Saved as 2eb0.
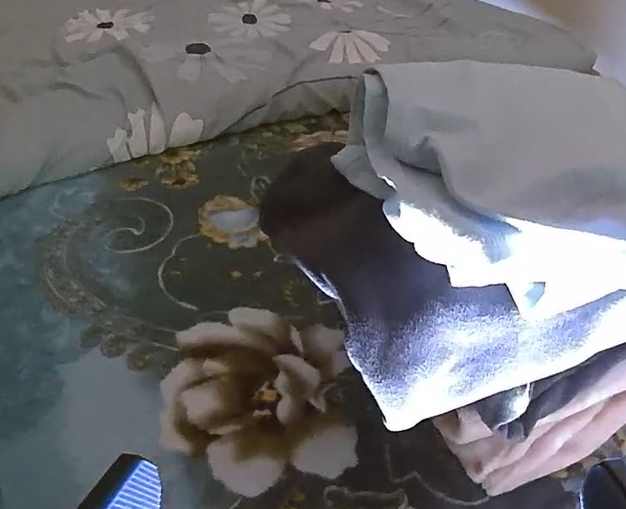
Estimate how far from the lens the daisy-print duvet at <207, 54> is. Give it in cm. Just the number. 64.9
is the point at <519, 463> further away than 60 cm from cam nope
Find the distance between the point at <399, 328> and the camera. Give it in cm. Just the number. 21.1
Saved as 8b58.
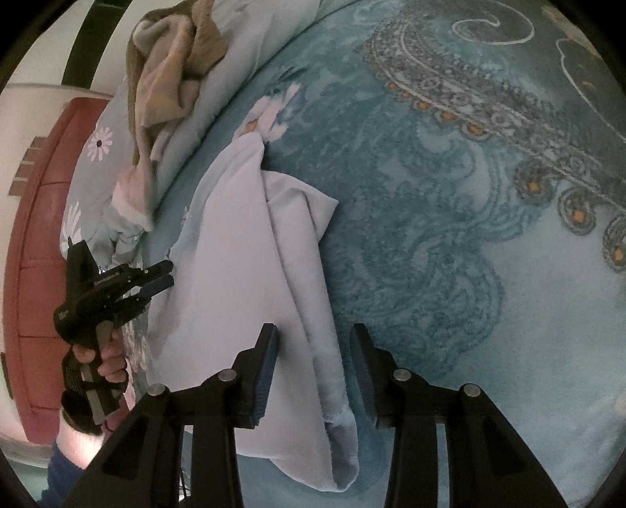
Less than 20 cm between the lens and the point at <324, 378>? yep
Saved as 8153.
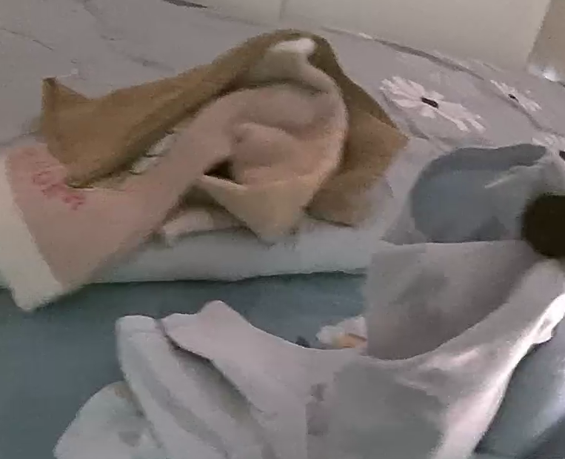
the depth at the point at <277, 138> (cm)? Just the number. 44.1
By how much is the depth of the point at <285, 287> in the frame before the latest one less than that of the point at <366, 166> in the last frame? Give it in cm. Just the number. 30.5
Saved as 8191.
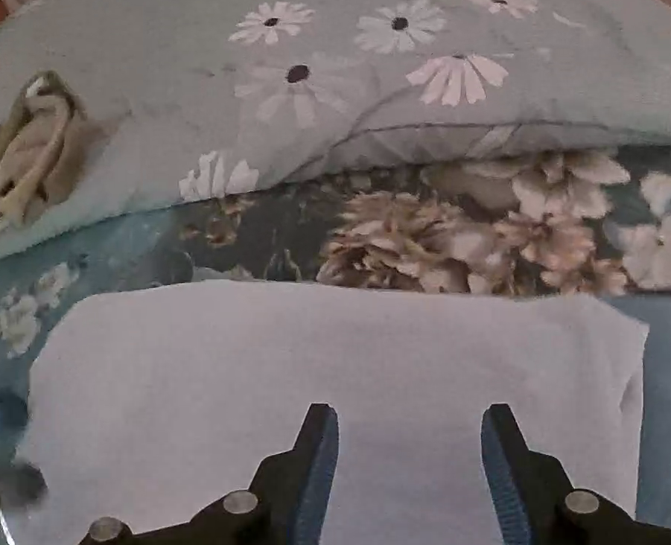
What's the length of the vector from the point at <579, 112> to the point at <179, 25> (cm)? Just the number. 92.6
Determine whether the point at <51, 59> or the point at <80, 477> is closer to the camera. point at <80, 477>
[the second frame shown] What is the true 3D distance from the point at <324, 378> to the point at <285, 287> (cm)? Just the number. 5.6
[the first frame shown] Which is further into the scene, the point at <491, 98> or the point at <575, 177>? point at <491, 98>
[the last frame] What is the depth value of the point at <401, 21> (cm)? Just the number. 67.9
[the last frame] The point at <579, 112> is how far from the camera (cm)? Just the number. 41.2
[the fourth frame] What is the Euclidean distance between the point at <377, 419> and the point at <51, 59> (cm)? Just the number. 132.5
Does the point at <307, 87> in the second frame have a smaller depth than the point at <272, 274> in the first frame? yep
